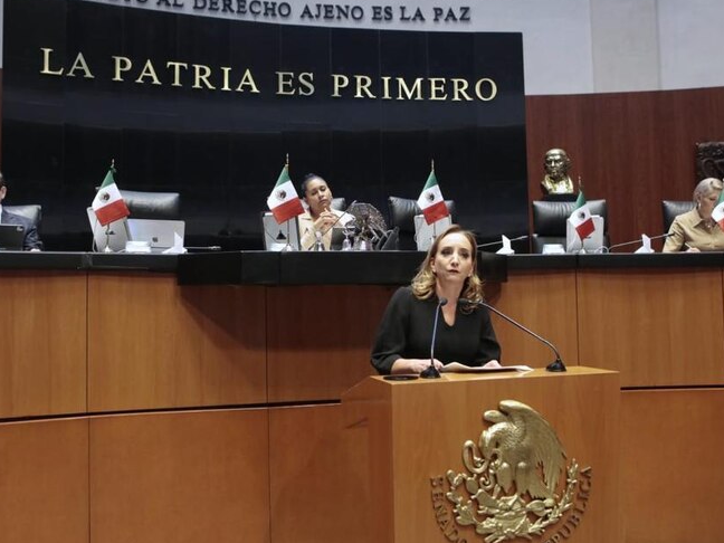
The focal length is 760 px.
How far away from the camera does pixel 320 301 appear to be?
135 inches

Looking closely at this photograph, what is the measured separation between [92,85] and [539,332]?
4462 millimetres

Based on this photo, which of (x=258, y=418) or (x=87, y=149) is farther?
(x=87, y=149)

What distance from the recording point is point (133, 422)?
3.15 m

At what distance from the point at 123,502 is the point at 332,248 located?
1.78m

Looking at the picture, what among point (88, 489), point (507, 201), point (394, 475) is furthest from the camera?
point (507, 201)

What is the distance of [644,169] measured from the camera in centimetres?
755

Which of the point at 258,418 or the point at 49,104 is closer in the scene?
the point at 258,418

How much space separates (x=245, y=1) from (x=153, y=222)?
148 inches

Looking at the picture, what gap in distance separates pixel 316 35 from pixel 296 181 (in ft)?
4.53

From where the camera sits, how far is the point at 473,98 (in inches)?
287

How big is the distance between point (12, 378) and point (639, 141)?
6401 millimetres

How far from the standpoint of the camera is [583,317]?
366 centimetres

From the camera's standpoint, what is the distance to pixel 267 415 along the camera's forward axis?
334 cm

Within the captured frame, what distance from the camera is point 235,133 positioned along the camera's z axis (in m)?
6.74

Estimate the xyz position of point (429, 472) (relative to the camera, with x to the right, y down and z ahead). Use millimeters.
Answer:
(194, 577, 2188)

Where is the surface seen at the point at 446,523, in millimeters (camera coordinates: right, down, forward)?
(242, 725, 2188)

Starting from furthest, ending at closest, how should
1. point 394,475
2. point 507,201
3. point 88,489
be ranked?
point 507,201 > point 88,489 > point 394,475

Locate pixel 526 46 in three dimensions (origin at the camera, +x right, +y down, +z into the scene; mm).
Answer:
(1683, -2299, 7786)

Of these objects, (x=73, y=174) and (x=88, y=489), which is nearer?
(x=88, y=489)

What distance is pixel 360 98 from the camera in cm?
713

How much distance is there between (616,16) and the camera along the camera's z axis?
7.72 meters

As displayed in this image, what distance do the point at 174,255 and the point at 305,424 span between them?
941mm
